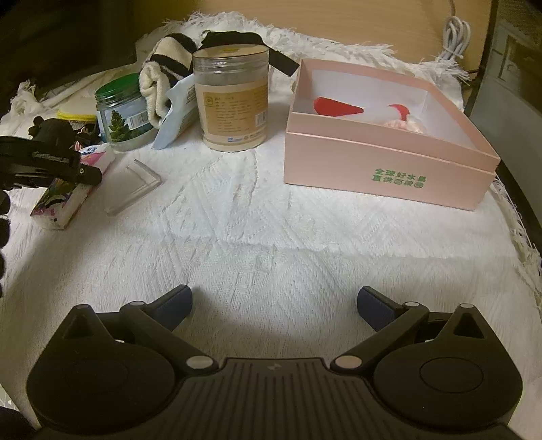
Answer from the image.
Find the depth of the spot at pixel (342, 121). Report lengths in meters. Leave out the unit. 0.170
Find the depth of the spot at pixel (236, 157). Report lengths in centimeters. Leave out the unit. 24.9
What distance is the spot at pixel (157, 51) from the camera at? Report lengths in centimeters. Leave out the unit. 27.1
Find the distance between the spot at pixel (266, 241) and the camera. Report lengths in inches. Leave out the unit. 7.3
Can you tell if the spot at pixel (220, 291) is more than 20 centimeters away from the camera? no
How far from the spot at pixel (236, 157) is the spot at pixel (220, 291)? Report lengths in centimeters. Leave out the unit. 14.5
